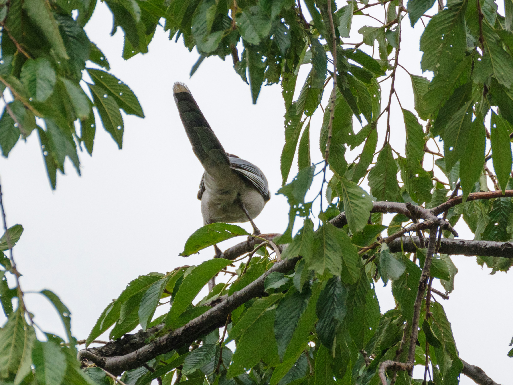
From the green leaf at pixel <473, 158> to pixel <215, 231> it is 37.3 centimetres.
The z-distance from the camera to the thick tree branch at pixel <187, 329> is 117.9 centimetres.
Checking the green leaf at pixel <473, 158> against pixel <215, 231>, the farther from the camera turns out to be pixel <215, 231>.
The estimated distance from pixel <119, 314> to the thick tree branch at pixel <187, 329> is 11.1 centimetres.
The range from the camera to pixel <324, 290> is 94.7 centimetres.
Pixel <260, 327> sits 101.5 centimetres from the camera.
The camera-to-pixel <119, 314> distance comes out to 121.8 centimetres.
